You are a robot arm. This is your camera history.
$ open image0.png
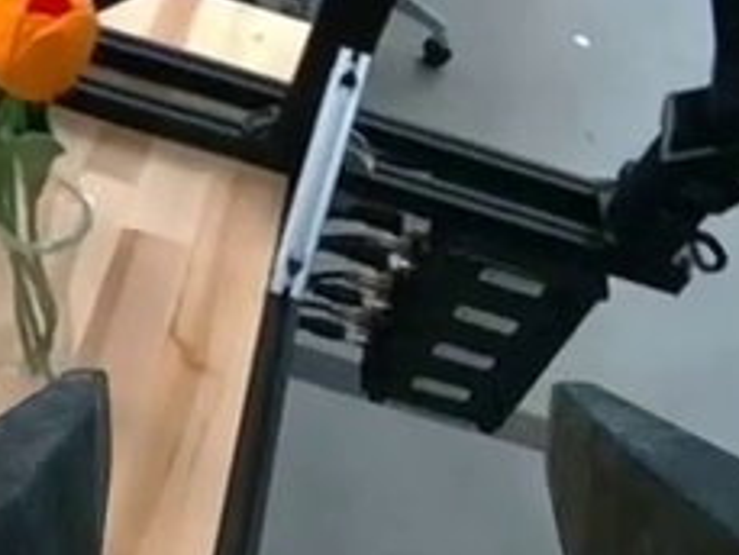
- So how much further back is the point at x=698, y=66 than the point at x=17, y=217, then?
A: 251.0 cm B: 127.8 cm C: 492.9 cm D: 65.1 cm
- A
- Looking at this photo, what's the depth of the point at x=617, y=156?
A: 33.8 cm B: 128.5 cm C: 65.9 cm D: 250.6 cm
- D
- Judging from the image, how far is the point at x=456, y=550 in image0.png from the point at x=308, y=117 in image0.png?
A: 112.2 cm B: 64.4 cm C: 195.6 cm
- A
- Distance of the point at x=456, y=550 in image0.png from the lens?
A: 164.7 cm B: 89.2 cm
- A
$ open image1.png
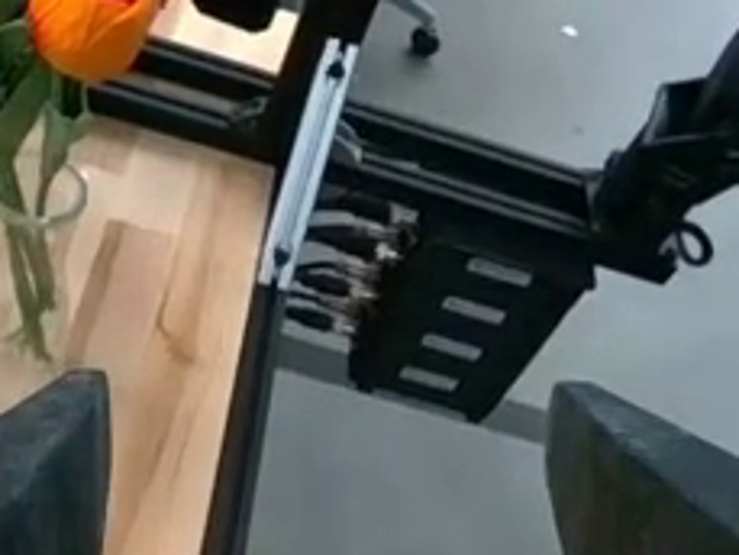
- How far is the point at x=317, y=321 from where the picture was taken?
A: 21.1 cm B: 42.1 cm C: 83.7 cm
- C
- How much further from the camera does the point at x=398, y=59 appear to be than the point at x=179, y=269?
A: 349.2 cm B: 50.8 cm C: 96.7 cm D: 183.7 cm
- D
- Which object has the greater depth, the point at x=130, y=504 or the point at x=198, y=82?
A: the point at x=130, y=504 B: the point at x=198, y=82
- B
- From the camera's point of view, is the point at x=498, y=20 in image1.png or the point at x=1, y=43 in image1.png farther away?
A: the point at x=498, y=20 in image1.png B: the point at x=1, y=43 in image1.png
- A
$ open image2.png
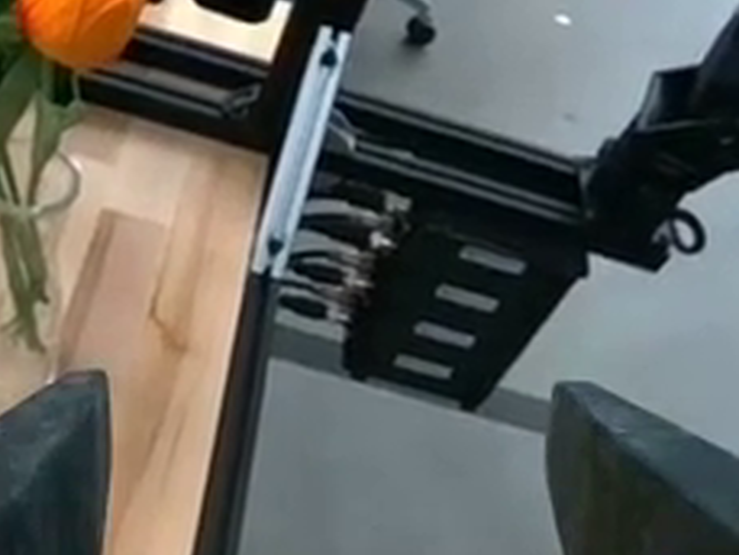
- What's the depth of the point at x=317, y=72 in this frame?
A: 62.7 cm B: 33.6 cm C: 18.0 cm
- A
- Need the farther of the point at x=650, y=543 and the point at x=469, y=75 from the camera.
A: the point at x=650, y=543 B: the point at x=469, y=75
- B
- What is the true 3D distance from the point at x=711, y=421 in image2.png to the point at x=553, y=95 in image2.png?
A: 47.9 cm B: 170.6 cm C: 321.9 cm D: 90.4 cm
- D
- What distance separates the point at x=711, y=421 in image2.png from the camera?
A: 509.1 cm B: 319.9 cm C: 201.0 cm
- C
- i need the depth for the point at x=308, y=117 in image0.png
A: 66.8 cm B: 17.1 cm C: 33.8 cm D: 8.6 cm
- A
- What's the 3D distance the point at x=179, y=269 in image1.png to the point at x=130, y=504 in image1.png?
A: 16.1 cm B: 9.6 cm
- A
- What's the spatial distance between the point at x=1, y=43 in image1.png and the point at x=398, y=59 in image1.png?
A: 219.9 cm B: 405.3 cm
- A
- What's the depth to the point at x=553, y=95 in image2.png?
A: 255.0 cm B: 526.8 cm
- A
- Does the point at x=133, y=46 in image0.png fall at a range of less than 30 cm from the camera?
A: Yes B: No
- B
